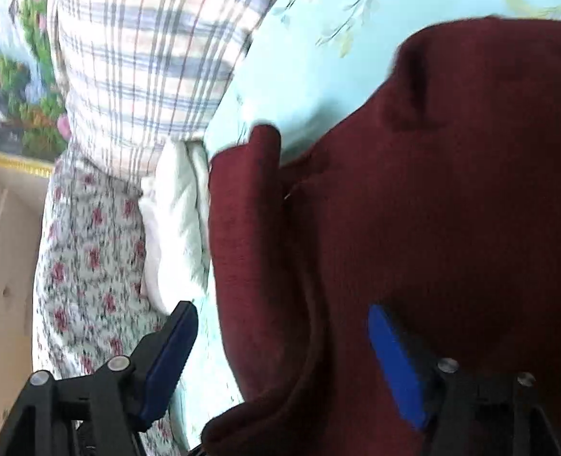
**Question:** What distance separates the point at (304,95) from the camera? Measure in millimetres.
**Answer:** It's about 266 millimetres away.

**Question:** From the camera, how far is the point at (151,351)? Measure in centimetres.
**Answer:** Around 7.9 centimetres.

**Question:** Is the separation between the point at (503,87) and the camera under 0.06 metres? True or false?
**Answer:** false

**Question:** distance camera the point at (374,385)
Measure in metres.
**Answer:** Approximately 0.111 metres.

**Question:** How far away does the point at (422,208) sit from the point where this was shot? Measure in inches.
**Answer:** Roughly 4.8 inches.

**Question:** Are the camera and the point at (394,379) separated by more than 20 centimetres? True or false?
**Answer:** false

